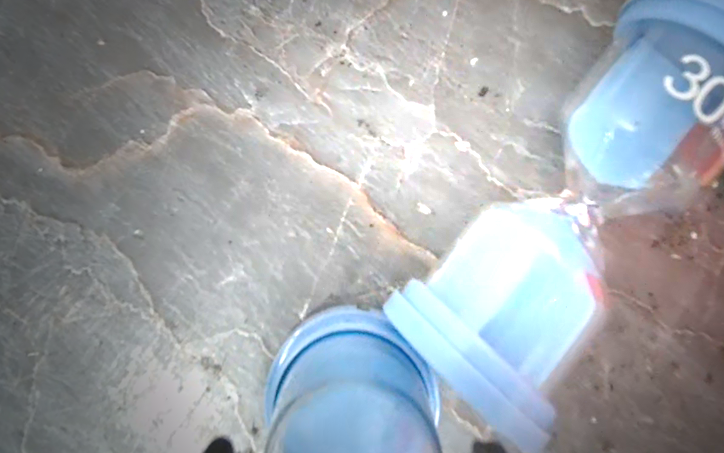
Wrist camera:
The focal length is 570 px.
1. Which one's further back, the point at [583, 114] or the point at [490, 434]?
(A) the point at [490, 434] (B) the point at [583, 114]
(A) the point at [490, 434]
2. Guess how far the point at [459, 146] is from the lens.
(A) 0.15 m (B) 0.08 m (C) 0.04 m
(A) 0.15 m
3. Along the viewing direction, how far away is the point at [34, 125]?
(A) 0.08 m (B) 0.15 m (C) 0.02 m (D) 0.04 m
(B) 0.15 m
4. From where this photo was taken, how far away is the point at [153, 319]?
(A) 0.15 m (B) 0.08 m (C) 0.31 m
(A) 0.15 m
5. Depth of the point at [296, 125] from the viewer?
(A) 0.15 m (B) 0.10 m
(A) 0.15 m
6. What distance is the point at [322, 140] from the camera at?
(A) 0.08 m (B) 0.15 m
(B) 0.15 m
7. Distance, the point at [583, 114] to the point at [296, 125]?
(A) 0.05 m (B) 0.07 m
(B) 0.07 m
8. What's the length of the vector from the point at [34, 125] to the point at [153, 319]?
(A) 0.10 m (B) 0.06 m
(B) 0.06 m
